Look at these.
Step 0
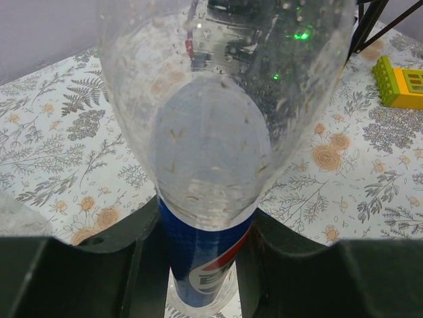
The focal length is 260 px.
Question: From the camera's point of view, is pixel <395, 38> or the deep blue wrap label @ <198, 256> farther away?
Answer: Pixel <395, 38>

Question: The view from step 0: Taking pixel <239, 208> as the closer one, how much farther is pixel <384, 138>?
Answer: 35.2 cm

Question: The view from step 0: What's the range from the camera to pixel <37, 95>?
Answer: 47.0 cm

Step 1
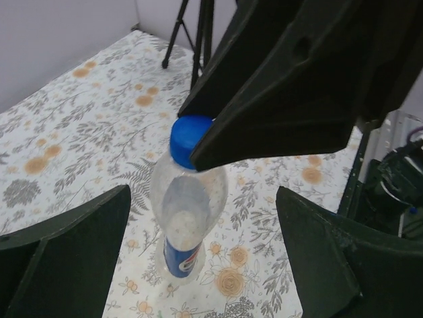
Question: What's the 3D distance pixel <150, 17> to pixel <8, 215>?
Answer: 67.1 cm

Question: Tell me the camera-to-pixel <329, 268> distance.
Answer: 8.6 cm

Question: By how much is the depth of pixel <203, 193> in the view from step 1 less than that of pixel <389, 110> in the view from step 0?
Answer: 29.1 cm

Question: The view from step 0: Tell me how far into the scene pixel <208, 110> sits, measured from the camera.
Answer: 5.6 cm

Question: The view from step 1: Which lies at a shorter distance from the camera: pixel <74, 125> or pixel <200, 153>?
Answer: Pixel <200, 153>

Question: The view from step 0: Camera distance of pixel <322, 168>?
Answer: 39.8 cm

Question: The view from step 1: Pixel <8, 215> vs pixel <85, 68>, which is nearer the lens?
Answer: Pixel <8, 215>

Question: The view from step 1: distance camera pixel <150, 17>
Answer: 80.9 cm

